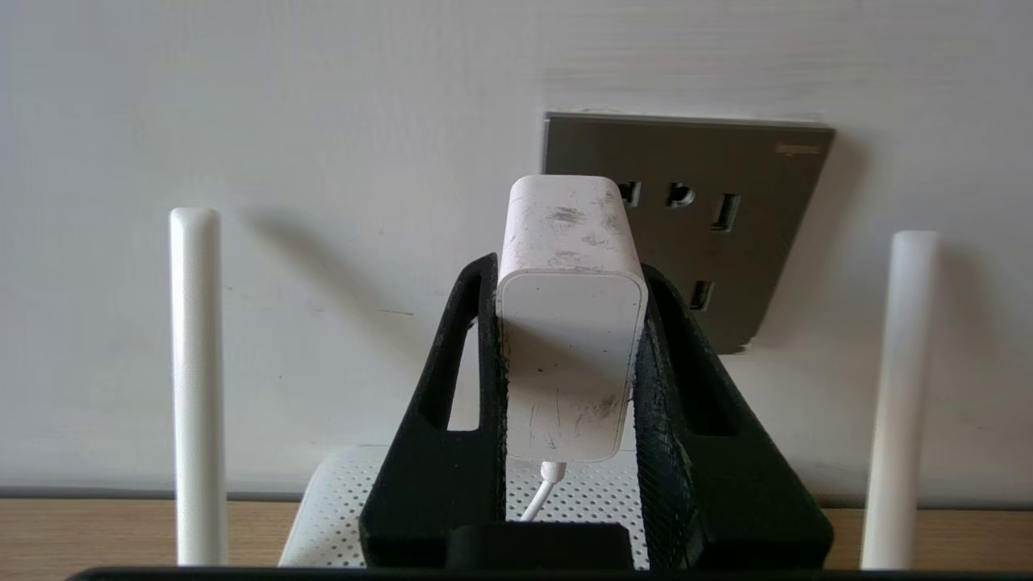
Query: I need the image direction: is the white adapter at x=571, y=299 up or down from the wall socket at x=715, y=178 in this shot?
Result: Down.
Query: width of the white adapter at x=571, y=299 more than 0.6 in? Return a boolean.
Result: True
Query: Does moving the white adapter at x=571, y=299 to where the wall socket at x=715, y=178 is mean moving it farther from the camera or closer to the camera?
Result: Farther.
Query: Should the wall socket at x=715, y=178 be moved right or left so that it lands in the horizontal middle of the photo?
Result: Left.
